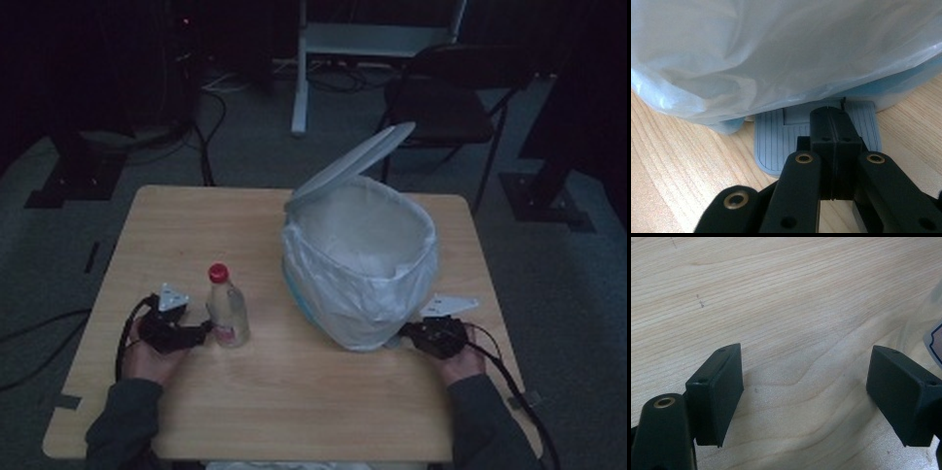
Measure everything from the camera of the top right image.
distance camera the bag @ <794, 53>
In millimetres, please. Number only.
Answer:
62
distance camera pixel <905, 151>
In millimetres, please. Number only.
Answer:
114
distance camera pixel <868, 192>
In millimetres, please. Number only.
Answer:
62
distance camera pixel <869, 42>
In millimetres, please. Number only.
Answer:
62
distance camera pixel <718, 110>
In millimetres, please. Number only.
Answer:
82
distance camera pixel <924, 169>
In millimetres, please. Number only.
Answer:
107
